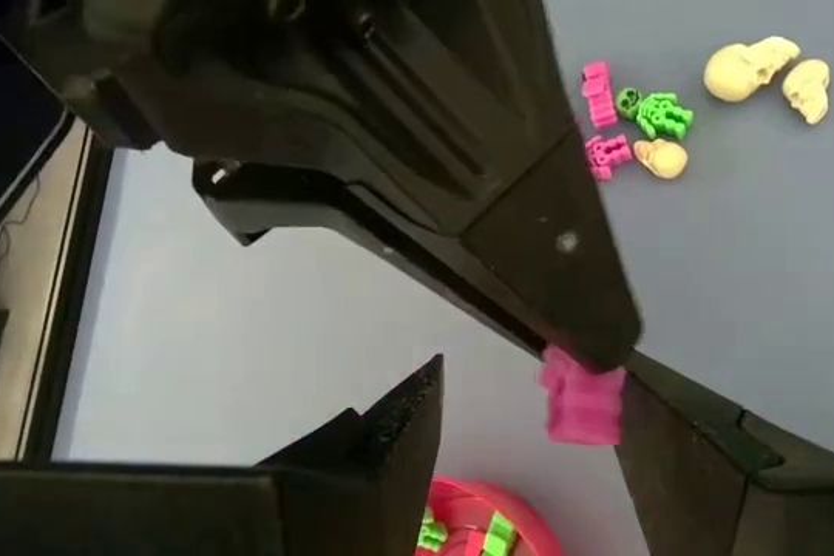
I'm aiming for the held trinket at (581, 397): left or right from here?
Right, no doubt.
